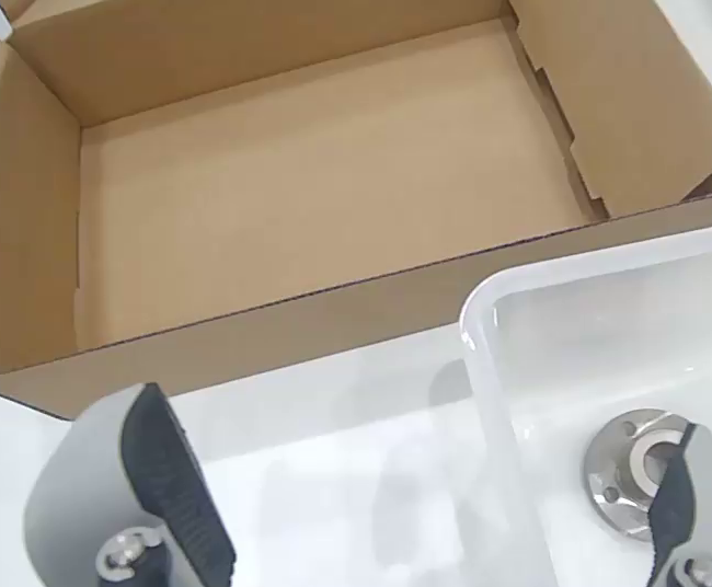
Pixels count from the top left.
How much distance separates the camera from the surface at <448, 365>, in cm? 25.0cm.
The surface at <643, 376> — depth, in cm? 22.5cm.
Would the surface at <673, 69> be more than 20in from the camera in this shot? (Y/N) N.
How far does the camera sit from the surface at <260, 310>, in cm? 21.1cm.
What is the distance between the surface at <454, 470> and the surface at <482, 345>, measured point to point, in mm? 104mm.
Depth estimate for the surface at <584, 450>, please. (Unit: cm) 21.7cm.
